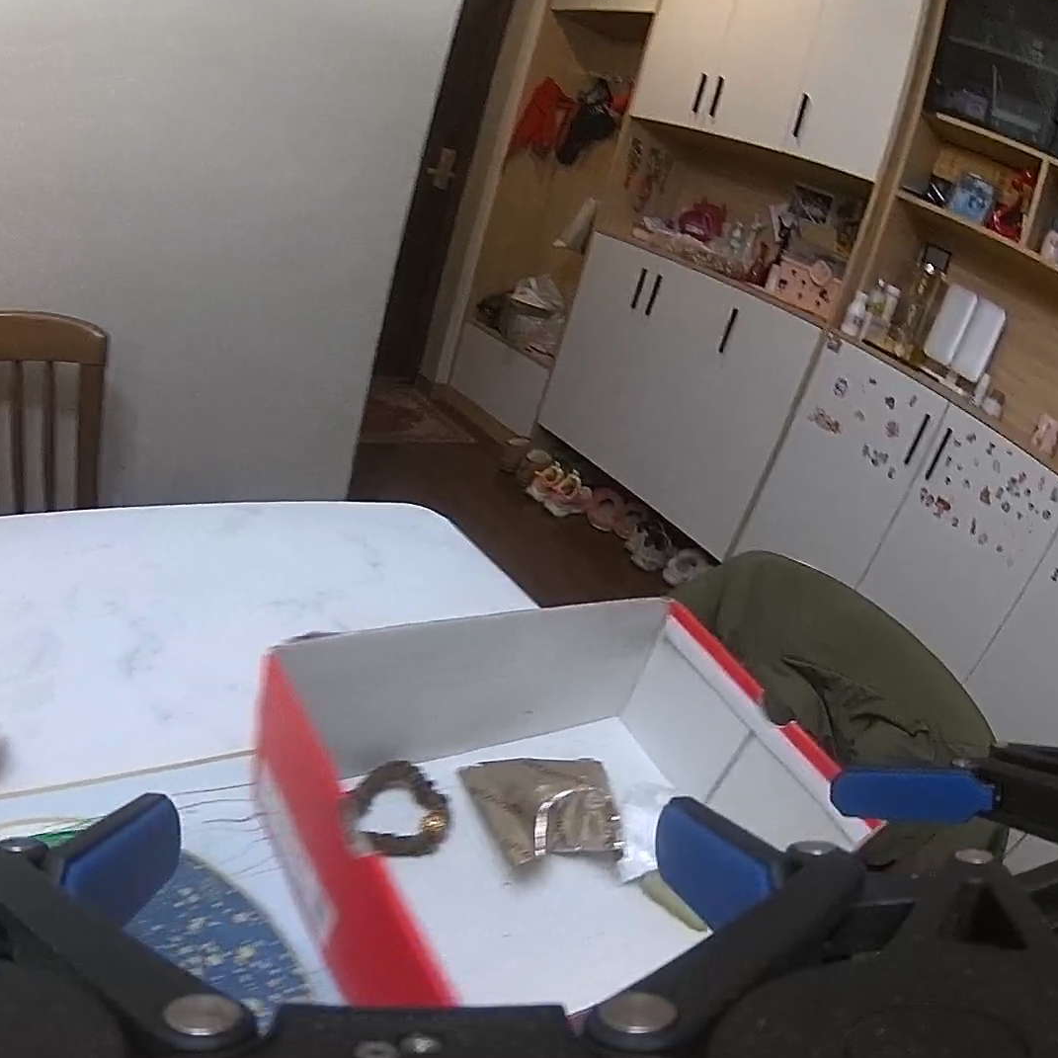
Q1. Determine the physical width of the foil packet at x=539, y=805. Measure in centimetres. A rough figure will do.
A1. 8 centimetres

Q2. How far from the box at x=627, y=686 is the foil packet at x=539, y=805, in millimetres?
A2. 155 millimetres

